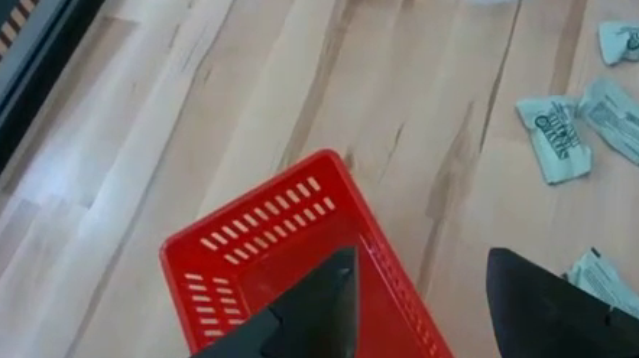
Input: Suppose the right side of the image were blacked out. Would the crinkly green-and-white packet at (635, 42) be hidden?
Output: yes
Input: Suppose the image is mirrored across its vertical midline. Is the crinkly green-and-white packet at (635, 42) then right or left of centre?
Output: left
